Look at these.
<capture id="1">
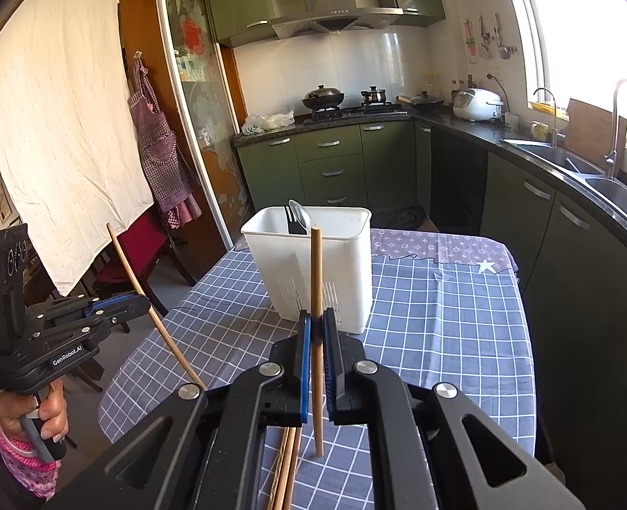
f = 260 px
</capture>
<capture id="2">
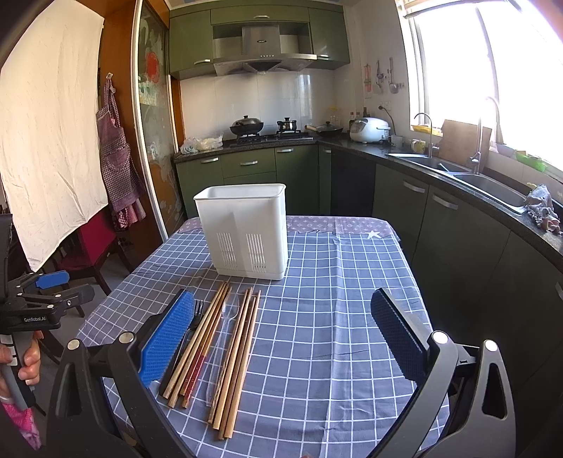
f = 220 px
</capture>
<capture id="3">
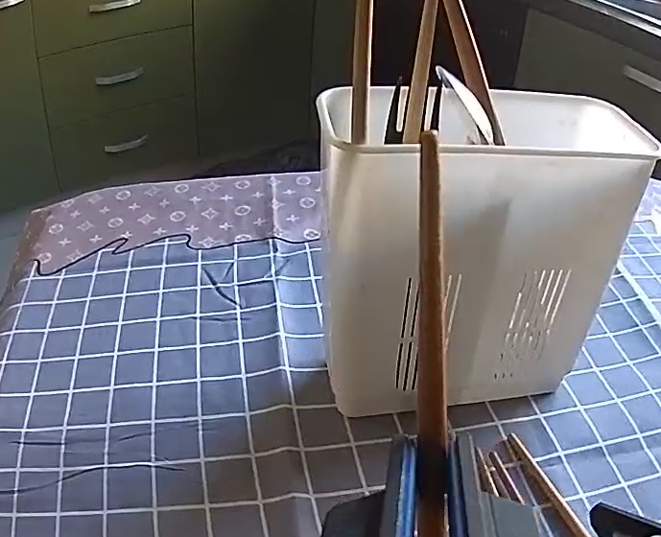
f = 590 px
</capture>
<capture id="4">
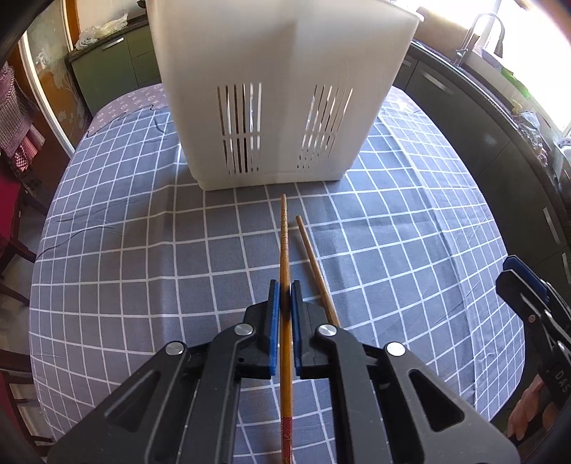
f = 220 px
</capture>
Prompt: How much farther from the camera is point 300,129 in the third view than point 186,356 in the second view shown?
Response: 179 cm

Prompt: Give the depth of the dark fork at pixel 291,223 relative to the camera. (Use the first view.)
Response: 32 cm

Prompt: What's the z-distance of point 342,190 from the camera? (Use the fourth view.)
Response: 19 cm

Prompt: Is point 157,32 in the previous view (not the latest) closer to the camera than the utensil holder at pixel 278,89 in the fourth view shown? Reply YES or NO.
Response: NO

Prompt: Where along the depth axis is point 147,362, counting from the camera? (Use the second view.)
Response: 6 cm

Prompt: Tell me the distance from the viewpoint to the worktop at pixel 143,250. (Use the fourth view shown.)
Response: 15 cm

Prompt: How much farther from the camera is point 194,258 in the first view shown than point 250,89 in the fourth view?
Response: 148 cm

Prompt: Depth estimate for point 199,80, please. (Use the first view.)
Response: 117 cm

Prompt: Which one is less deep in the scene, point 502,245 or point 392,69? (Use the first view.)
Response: Point 502,245

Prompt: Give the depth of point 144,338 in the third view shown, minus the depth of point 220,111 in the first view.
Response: -113 cm

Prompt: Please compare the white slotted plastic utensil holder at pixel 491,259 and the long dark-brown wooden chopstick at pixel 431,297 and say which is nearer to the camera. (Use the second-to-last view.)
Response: The long dark-brown wooden chopstick

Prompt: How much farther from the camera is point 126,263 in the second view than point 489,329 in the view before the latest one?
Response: 112 cm

